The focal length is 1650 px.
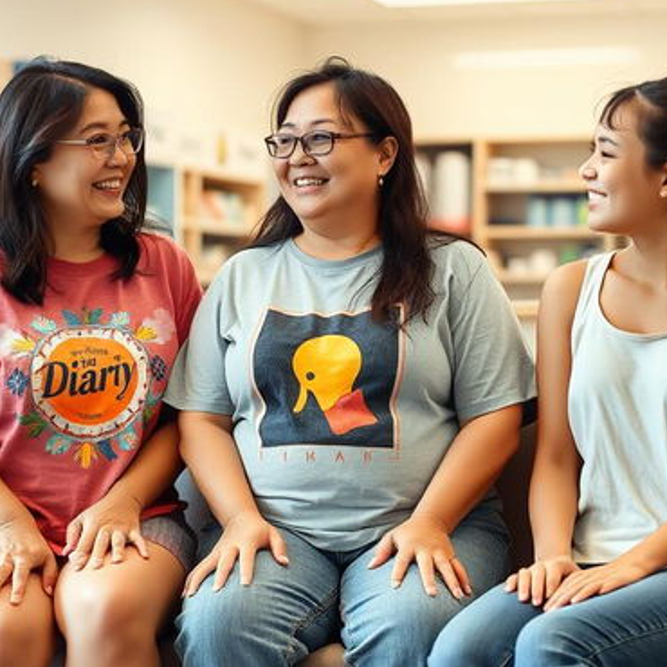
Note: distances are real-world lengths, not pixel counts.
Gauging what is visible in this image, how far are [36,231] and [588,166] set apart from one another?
35.2 inches

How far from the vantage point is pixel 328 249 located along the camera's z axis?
8.72 feet

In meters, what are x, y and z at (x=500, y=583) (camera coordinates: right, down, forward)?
(0.25, 0.38, 2.50)

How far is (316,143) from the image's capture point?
2.60 metres

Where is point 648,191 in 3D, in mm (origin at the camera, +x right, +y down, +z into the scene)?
(456, -205, 2402)

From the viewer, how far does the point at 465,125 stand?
928 cm

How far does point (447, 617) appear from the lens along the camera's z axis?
90.9 inches

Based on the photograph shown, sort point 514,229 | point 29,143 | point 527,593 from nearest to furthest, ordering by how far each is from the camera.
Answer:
point 527,593 < point 29,143 < point 514,229

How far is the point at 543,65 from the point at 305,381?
6.87 m

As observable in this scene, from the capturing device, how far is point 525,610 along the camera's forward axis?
223 cm

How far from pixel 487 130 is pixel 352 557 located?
6.95m

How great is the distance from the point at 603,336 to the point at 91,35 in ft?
16.7

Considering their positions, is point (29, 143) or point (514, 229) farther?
point (514, 229)

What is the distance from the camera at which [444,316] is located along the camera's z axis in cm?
257

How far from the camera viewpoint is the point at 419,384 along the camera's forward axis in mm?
2534

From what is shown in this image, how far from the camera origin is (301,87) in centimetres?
266

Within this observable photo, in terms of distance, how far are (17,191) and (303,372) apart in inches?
22.6

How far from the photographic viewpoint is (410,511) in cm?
251

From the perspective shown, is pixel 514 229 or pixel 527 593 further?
pixel 514 229

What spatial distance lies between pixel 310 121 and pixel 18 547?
2.64 feet

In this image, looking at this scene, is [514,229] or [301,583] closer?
[301,583]

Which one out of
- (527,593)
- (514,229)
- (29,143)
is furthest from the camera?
(514,229)

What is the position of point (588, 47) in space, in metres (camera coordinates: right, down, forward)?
(1.38, -1.55, 9.04)
